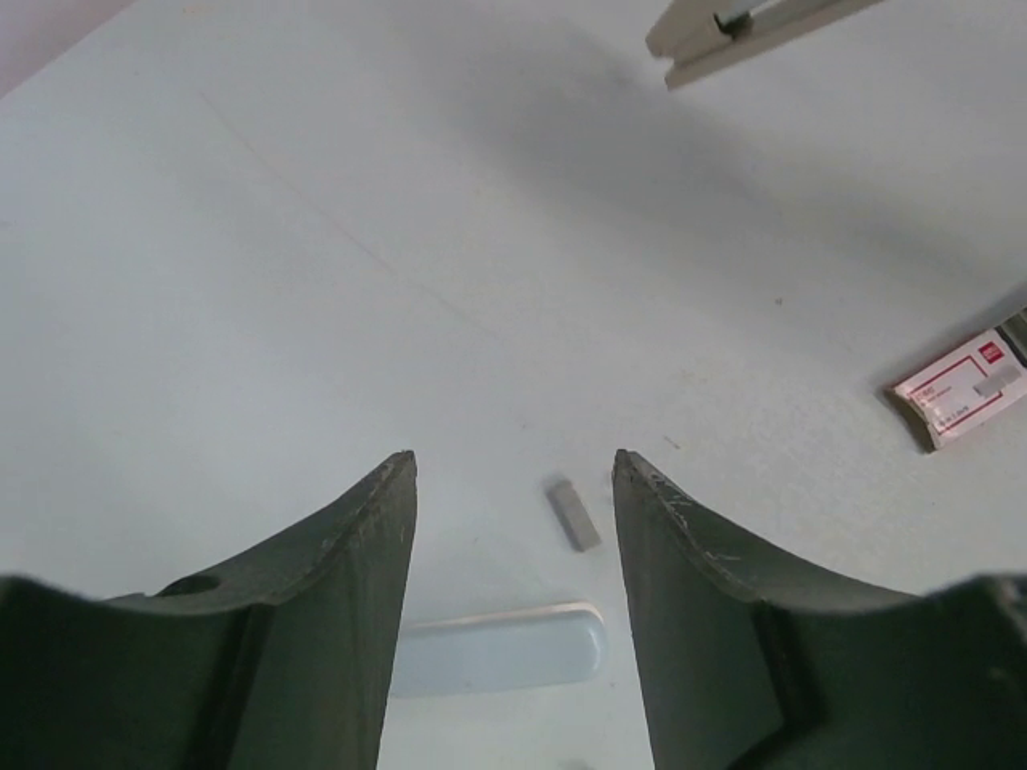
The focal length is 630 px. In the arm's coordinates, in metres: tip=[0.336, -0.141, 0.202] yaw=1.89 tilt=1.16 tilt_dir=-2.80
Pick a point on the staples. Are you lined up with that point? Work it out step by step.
Staples: at (572, 514)
Spot straight below the gripper: (531, 522)
Error right in the image: about 0.021 m
Error up in the image: about 0.004 m
Image right, in the arm's axes = (cos(yaw), sin(yaw)) = (cos(1.89), sin(1.89)) = (-0.314, 0.949)
Image up, in the arm's axes = (-sin(yaw), cos(yaw)) = (-0.949, -0.314)
Move = error right * image right + error up * image up = 0.021 * (-0.314, 0.949) + 0.004 * (-0.949, -0.314) = (-0.010, 0.019) m
New position = tip + move = (0.336, -0.141) + (-0.010, 0.019) = (0.326, -0.122) m
Length of the move = sqrt((-0.010)^2 + 0.019^2) = 0.021 m
Lined up (within 0.02 m)? 0.021 >= 0.02, so no
